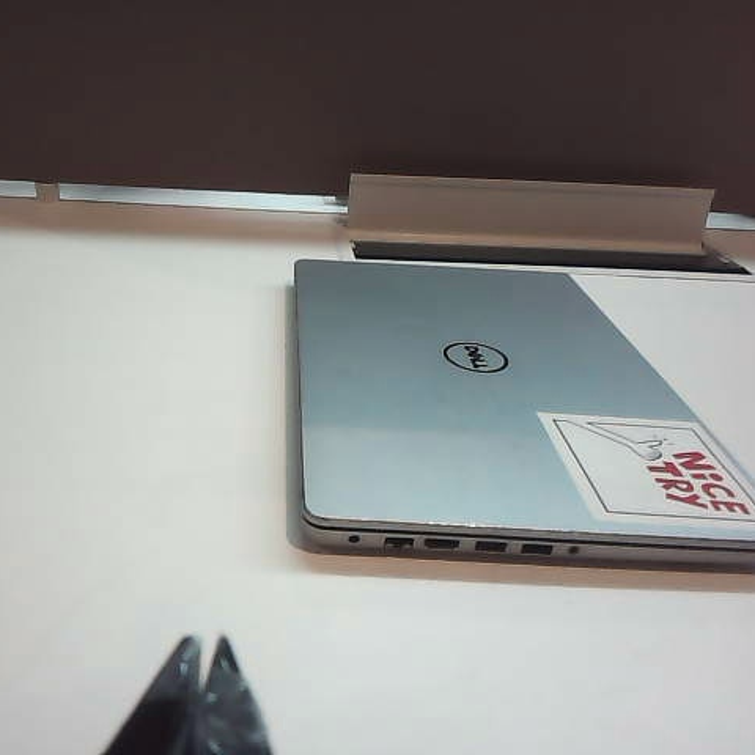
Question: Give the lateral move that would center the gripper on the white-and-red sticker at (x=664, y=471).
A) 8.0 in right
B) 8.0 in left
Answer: A

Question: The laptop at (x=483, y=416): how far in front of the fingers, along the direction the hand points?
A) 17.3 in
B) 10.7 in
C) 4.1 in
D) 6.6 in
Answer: B

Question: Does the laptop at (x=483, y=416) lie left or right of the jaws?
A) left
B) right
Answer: B

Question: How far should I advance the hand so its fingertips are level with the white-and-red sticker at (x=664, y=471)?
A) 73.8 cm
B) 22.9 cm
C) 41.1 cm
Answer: B

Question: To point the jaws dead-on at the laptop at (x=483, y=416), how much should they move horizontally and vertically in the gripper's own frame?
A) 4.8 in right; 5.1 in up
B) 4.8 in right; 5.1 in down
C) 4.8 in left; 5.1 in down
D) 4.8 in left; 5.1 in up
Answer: B

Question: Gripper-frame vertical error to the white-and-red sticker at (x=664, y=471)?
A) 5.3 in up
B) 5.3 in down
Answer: B

